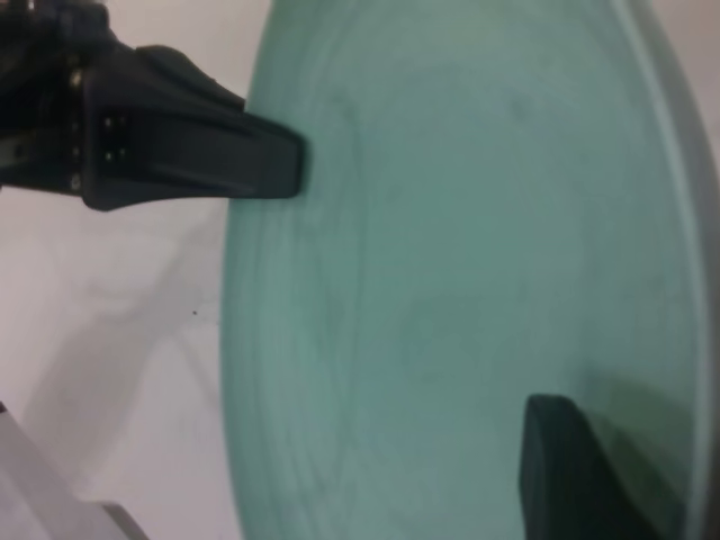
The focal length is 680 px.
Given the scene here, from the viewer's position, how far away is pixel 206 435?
1.500ft

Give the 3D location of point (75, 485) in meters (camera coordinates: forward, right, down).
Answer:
(0.518, -0.208, 0.158)

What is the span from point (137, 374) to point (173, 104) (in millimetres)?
328

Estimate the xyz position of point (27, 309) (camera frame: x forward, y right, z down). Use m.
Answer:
(0.671, -0.317, 0.033)

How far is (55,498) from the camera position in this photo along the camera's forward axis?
1.726 feet

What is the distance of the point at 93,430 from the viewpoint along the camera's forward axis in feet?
1.744

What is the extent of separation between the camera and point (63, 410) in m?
0.566

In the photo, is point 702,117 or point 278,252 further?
point 702,117

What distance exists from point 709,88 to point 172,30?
1.600 feet

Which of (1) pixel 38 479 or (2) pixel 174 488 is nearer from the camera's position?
(2) pixel 174 488

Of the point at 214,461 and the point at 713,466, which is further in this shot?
the point at 214,461

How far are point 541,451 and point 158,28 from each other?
66.3 centimetres

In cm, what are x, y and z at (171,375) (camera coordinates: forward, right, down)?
(50.2, -13.3, 7.3)

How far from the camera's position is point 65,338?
0.608 meters

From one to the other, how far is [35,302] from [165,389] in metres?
0.247

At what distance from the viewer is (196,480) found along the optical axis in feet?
1.469

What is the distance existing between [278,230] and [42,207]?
0.577 m

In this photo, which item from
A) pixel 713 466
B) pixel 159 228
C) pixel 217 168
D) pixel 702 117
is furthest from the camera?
pixel 159 228

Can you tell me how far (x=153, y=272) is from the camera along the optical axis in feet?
1.854

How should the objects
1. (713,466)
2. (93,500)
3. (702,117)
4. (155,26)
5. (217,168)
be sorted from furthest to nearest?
(155,26) > (93,500) > (702,117) > (217,168) > (713,466)

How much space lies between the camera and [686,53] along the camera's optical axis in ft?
1.164

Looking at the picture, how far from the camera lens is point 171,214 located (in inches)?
22.90

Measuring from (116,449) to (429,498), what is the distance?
1.259 feet
